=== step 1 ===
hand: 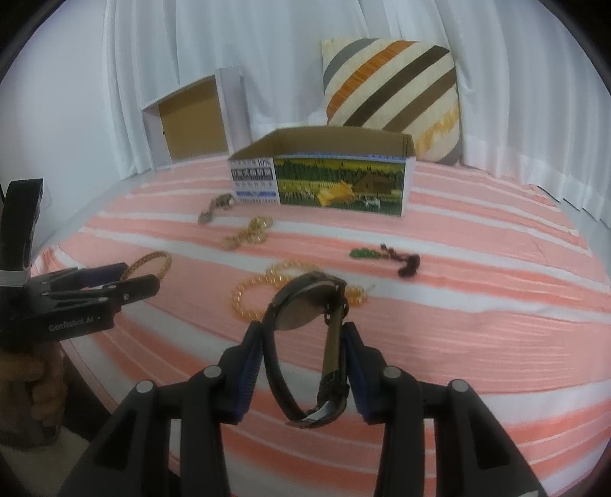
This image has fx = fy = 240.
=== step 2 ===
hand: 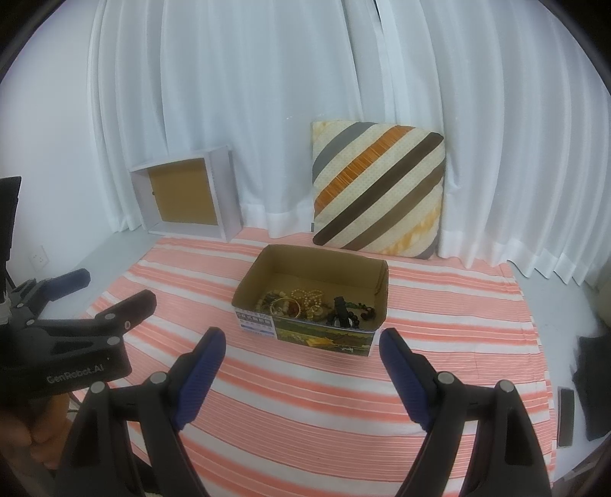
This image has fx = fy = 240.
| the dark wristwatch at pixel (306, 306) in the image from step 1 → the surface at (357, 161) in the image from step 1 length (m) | 0.225 |
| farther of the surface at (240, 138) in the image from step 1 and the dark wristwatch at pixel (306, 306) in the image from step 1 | surface at (240, 138) in the image from step 1 |
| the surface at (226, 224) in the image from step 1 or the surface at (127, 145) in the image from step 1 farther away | surface at (127, 145) in the image from step 1 |
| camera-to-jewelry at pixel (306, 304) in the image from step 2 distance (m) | 0.512 |
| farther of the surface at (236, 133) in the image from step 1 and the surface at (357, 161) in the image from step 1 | surface at (236, 133) in the image from step 1 |
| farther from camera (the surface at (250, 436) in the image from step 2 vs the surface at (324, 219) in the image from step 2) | surface at (324, 219) in the image from step 2 |
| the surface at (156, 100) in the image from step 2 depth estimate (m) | 0.583 |
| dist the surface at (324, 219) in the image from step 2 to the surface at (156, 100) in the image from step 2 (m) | 0.780 |
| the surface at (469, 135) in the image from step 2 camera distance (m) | 0.429 |
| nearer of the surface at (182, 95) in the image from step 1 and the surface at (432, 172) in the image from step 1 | surface at (432, 172) in the image from step 1 |
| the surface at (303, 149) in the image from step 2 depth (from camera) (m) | 0.638 |
